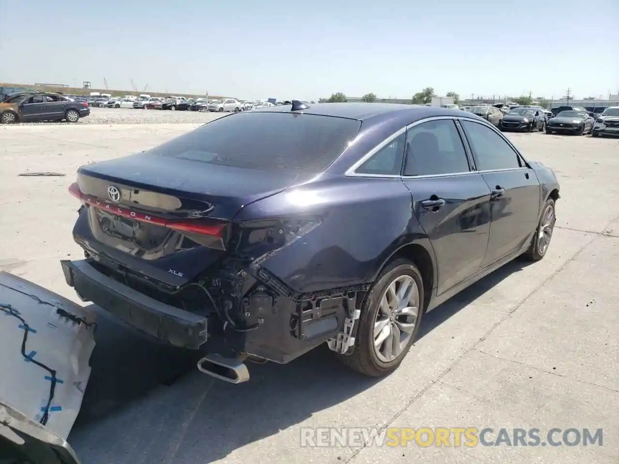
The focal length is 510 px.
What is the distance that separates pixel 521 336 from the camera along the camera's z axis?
155 inches

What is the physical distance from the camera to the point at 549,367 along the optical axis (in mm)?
3490

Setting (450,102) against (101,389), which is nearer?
(101,389)

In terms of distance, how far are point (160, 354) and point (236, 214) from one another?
1572 millimetres

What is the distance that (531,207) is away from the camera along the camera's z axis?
196 inches

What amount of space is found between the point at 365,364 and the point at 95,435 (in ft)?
5.10

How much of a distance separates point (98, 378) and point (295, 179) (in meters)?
1.79

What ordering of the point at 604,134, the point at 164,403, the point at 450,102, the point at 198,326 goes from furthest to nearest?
1. the point at 450,102
2. the point at 604,134
3. the point at 164,403
4. the point at 198,326

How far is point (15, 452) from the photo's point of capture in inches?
84.2

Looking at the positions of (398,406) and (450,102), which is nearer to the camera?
(398,406)

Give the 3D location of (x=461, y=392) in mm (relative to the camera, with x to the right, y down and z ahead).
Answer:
(952, 1007, 3178)

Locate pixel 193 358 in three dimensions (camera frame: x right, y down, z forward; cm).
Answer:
(-80, 87, 348)

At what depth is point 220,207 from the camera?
8.10 feet

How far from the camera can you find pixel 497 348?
147 inches

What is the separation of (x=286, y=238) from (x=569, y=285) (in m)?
3.71

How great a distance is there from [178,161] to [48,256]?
2853mm

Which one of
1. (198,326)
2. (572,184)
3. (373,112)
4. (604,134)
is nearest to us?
(198,326)

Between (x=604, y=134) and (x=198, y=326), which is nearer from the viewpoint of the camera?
(x=198, y=326)

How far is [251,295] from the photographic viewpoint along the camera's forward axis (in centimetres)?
247

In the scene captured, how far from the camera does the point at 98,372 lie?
10.6ft

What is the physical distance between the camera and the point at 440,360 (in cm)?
355

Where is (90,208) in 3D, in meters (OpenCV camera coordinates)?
(-1.39, -0.15, 3.21)

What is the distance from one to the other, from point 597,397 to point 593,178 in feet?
34.7
